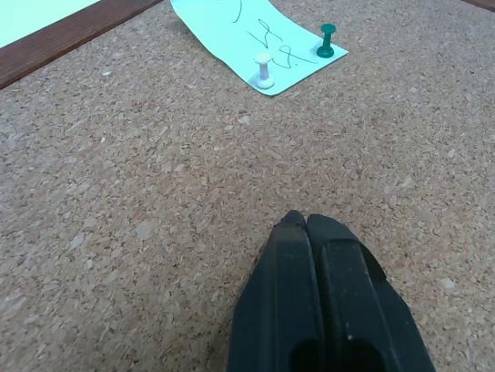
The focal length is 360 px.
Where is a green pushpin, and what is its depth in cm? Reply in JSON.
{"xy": [327, 42], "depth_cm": 15.6}
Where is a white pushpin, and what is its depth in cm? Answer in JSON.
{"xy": [263, 69], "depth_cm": 13.9}
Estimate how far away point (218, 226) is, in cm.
10.5
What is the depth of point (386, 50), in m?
0.166
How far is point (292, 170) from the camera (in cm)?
11.9
